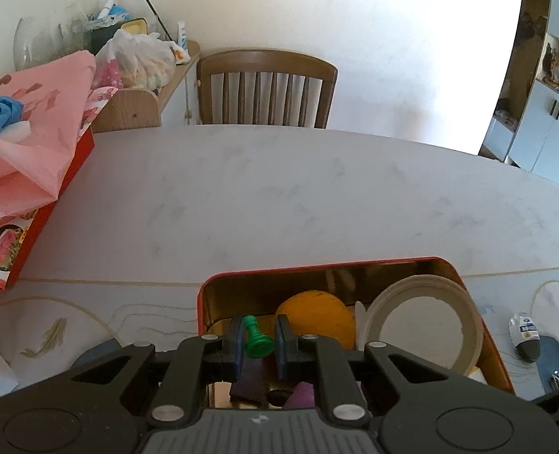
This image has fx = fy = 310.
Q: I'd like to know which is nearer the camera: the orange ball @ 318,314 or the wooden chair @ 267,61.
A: the orange ball
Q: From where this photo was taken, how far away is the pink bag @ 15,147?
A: 12.8 cm
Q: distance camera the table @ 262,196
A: 34.3 cm
